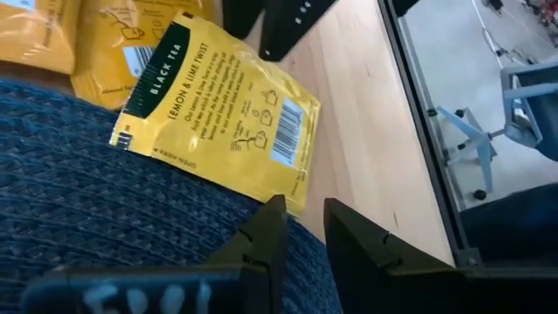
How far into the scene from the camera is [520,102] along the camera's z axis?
1462mm

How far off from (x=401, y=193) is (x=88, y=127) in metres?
0.14

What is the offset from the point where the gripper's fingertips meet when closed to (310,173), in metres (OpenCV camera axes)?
(0.003, -0.013, 0.016)

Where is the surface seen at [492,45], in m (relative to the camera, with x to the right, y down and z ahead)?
(2.292, -1.238, 3.035)

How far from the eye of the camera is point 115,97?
90 millimetres

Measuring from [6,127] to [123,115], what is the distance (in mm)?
28

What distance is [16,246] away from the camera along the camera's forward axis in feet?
0.22

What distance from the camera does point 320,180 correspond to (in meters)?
0.13

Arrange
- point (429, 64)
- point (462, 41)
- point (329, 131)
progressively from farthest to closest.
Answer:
point (462, 41) → point (429, 64) → point (329, 131)

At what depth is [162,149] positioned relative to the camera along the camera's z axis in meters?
0.09

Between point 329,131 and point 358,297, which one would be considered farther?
point 329,131

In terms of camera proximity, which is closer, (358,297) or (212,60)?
(358,297)

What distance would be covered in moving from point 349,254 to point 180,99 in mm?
75

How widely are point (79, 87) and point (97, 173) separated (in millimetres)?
28

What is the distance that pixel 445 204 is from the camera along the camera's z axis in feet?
0.57

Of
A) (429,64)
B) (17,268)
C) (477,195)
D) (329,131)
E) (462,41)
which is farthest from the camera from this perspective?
(462,41)

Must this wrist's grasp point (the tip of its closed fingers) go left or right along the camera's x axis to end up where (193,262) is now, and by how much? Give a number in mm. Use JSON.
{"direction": "left", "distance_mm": 37}

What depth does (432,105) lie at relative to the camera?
6.318 ft

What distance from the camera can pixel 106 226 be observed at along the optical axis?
0.260ft

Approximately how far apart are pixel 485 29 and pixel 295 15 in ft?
13.08

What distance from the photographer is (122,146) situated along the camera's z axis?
86 millimetres

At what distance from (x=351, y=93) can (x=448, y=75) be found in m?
2.52

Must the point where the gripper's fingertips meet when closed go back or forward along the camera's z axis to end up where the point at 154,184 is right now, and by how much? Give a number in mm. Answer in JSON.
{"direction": "back", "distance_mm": 20}

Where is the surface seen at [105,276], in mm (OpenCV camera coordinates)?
(-22, 15, 35)

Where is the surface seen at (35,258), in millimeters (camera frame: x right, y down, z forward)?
(-61, 25, 69)

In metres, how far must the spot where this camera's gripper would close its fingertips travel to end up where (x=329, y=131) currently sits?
0.05

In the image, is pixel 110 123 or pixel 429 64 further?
pixel 429 64
